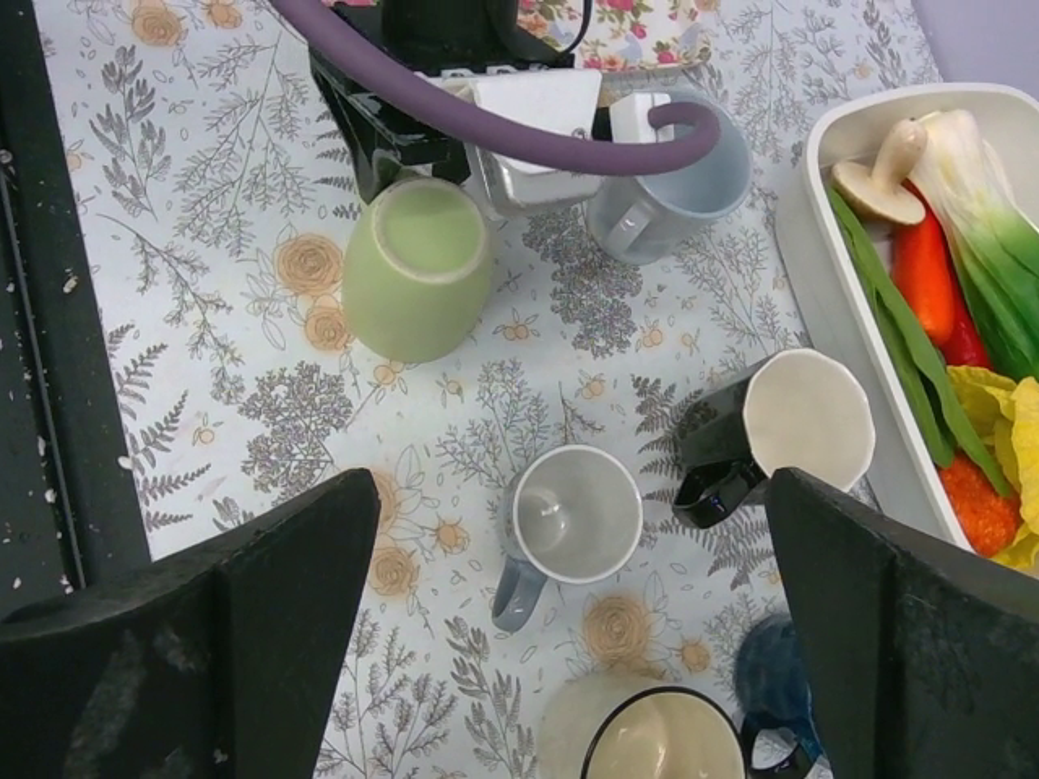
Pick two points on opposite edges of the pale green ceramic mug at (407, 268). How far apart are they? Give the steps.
Real span: about 7.1 cm
Endpoints: (346, 262), (488, 277)
Span in the image = sqrt((488 - 346)^2 + (277 - 262)^2) = 143 px
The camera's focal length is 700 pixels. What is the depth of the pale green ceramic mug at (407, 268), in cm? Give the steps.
Distance from the camera = focal length * real span / span in the image = 700 * 7.1 / 143 = 34.8 cm
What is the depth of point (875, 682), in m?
0.097
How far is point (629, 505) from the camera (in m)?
0.365
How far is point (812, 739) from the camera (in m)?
0.371
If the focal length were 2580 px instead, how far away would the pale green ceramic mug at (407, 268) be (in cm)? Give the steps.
Distance from the camera = focal length * real span / span in the image = 2580 * 7.1 / 143 = 128.1 cm
